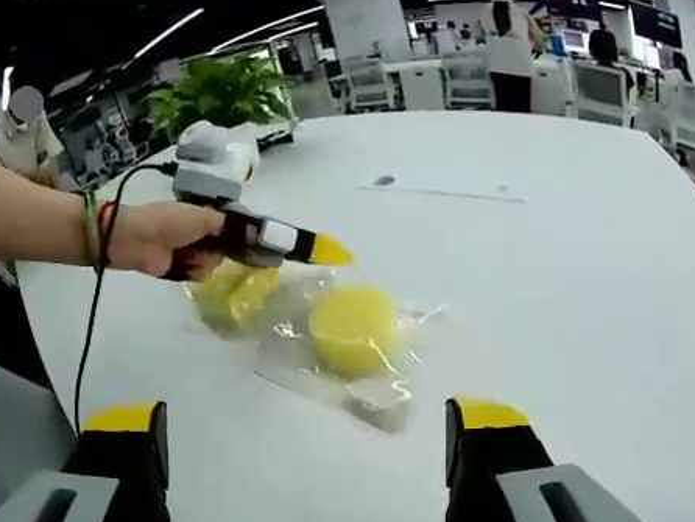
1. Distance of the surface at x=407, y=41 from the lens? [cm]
~449.0 cm
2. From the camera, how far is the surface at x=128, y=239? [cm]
~23.8 cm
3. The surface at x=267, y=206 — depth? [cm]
~60.4 cm
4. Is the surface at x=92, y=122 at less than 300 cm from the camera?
no
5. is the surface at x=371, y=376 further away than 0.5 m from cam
no
